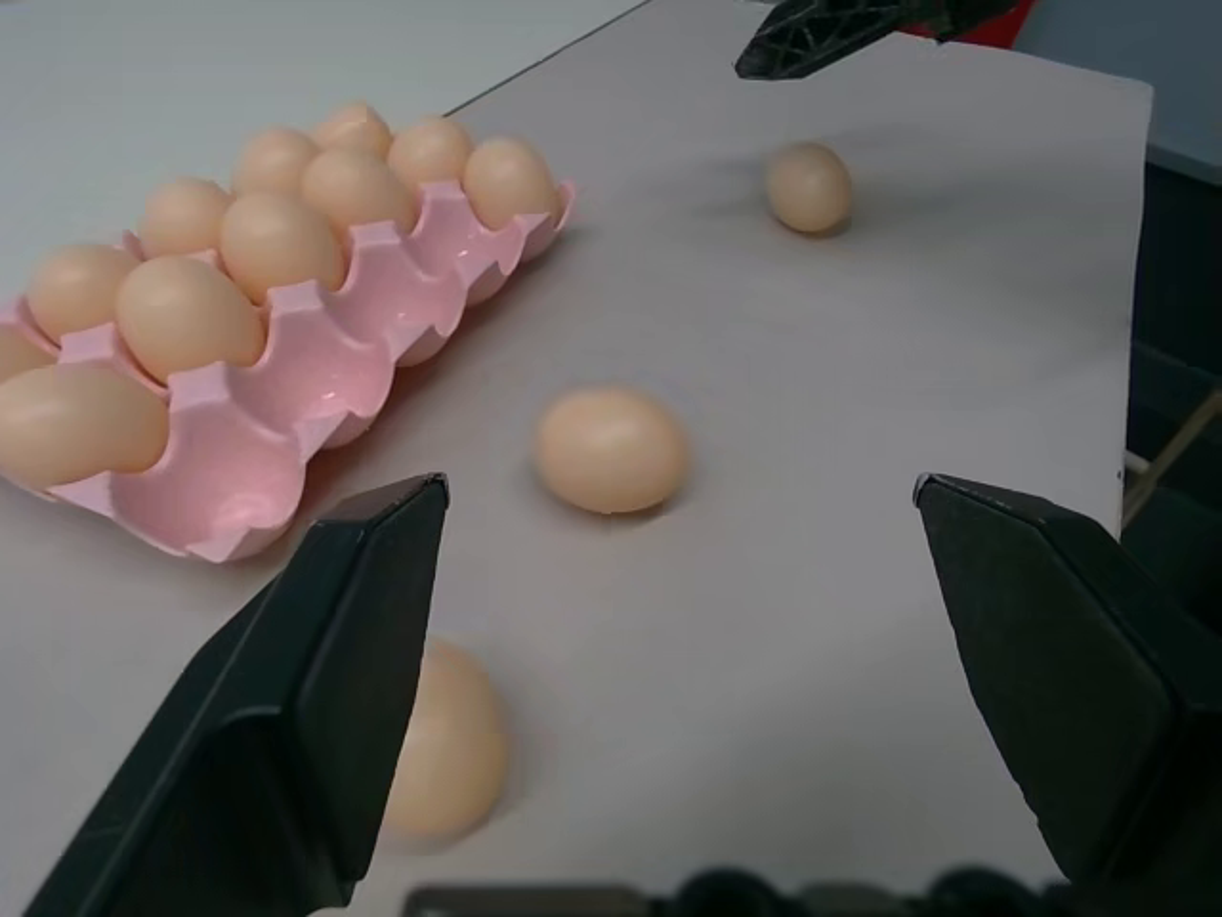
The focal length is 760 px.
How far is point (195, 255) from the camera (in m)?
0.264
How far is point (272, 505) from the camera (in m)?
0.218
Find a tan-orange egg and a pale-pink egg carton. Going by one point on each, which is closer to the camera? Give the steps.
Tan-orange egg: at (277, 243), depth ≈ 25.8 cm
Pale-pink egg carton: at (218, 497), depth ≈ 22.2 cm
Comparison: 22.2 < 25.8
Closer: pale-pink egg carton
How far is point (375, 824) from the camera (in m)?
0.073
